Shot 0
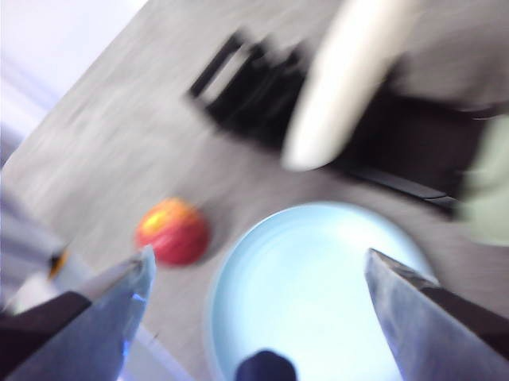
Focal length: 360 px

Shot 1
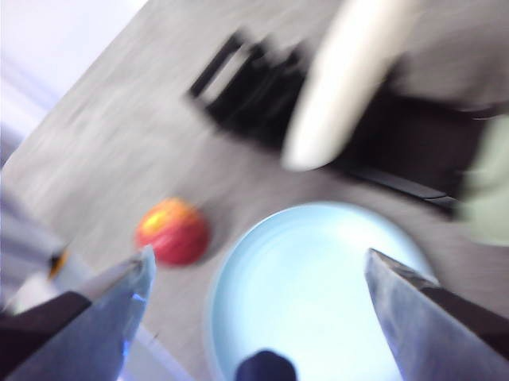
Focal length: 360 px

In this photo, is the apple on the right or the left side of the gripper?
left
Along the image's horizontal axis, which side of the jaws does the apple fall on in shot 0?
left
